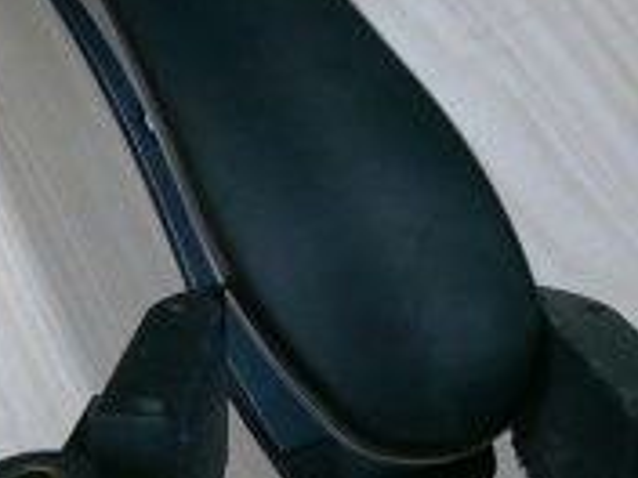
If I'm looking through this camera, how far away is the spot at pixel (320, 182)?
3.4 inches.
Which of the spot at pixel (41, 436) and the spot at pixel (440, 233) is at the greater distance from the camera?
The spot at pixel (41, 436).
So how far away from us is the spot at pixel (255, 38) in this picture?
3.6 inches.
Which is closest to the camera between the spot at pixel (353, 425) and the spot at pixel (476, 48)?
The spot at pixel (353, 425).
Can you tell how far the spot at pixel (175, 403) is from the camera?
2.8 inches.
